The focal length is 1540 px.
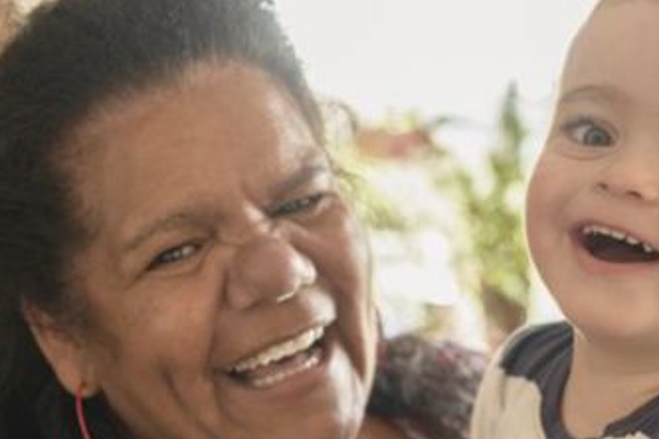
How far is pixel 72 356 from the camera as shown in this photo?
128 centimetres

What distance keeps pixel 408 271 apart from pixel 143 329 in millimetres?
1778

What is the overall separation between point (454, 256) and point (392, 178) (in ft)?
0.89

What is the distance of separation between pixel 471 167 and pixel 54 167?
1726mm

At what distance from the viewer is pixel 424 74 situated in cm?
367

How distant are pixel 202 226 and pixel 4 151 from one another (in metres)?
0.18

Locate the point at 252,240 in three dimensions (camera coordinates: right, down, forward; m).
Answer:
(-0.06, 0.02, 1.20)

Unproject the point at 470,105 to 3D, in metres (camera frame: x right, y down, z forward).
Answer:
(0.32, -0.26, 3.55)

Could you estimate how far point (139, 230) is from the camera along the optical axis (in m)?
1.20

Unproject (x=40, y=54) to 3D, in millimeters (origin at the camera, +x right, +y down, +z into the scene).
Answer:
(-234, -134, 1253)

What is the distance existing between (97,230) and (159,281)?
0.07m

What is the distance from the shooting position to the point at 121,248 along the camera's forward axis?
1.21 m

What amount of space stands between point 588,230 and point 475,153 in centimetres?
190

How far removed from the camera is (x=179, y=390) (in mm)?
1228

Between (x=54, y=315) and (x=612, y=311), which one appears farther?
(x=54, y=315)

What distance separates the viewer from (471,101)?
3.56 metres

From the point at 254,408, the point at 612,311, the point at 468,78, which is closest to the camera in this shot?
the point at 612,311

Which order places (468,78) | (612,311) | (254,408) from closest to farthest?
(612,311), (254,408), (468,78)

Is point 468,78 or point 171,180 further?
point 468,78

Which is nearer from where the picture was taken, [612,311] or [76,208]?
[612,311]

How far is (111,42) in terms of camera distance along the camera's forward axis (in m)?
1.23

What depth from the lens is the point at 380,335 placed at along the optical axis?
4.97 feet

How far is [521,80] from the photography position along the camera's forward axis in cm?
327
